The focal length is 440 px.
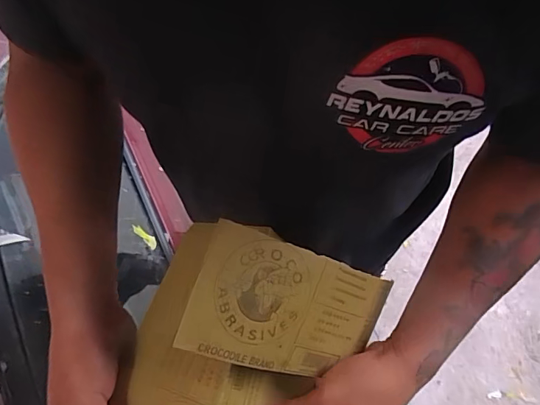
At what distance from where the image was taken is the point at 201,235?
392mm

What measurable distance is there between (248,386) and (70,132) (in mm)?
264

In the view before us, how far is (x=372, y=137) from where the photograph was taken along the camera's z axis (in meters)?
0.240

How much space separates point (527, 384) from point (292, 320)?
2.183 m

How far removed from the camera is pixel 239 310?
30.6 cm

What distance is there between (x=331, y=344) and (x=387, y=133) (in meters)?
0.188

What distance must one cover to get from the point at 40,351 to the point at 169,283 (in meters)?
0.404

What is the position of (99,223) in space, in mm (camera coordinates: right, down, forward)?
(-150, 19, 388)

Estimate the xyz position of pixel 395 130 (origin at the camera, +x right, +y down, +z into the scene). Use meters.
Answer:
(0.067, -0.039, 0.232)

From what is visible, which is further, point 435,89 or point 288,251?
point 288,251

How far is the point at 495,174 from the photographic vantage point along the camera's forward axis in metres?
0.350

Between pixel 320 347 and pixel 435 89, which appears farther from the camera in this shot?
pixel 320 347

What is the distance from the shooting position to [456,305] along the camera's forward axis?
1.092ft

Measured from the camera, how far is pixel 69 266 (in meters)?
0.353

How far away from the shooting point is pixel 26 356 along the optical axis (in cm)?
62.9

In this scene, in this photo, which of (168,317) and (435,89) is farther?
(168,317)

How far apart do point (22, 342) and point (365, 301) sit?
1.737 ft

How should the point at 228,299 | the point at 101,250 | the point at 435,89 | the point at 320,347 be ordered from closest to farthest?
the point at 435,89, the point at 228,299, the point at 320,347, the point at 101,250

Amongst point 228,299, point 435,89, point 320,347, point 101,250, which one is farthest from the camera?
point 101,250

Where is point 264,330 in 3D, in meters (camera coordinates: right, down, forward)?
(-0.004, 0.092, 0.313)

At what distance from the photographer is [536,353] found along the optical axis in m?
1.998

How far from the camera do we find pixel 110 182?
0.407 m

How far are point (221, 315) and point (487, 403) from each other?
2.093 m
